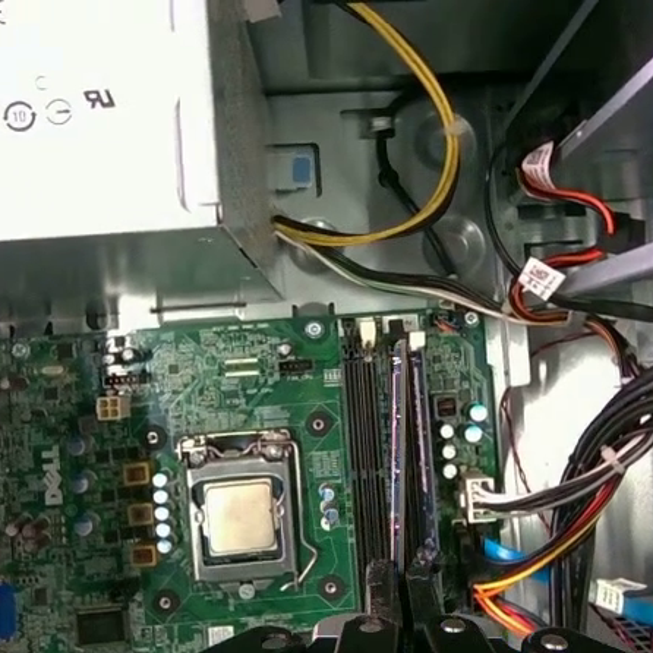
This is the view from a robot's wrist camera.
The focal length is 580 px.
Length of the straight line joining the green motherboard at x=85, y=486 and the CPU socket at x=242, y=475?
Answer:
Approx. 6.9 centimeters
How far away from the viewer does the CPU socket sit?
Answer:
Approx. 25.9 centimeters
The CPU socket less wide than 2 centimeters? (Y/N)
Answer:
N
